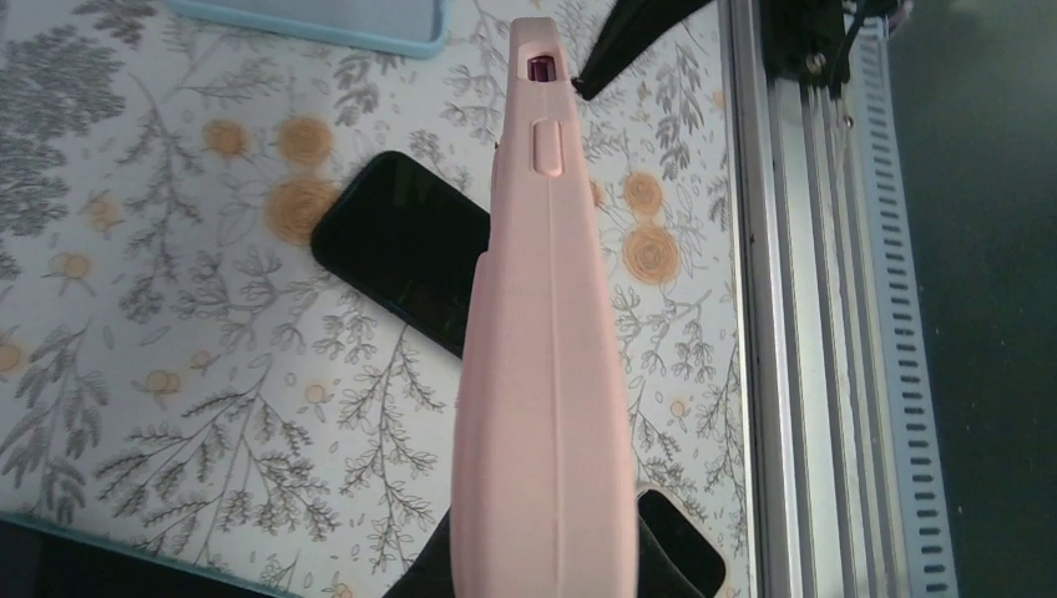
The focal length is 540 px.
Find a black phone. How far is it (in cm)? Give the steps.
Location: (401, 231)
Endpoints: (380, 303), (456, 189)
Size in pixels = sqrt((456 - 380)^2 + (303 - 189)^2) = 137 px
Physical size: about 7.5 cm
Depth = focal length * physical size / size in pixels = 540 * 7.5 / 137 = 29.6 cm
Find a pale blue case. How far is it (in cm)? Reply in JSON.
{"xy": [394, 31], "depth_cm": 31.8}
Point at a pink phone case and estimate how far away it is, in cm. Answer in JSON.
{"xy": [545, 523], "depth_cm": 6.2}
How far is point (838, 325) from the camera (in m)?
0.365
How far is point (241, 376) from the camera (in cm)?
26.0
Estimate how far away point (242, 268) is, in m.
0.270
